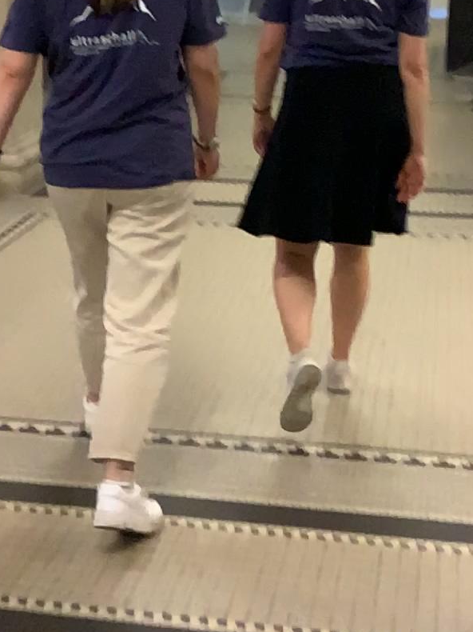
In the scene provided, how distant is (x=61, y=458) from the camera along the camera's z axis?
11.6 ft

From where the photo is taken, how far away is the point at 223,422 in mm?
3797

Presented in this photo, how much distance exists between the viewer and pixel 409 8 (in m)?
3.52

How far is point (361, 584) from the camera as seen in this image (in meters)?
2.91

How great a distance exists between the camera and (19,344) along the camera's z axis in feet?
14.2

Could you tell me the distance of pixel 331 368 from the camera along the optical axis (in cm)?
407

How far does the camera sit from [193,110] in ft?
10.1

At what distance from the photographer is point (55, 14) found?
9.80ft

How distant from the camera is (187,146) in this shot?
3.06 m
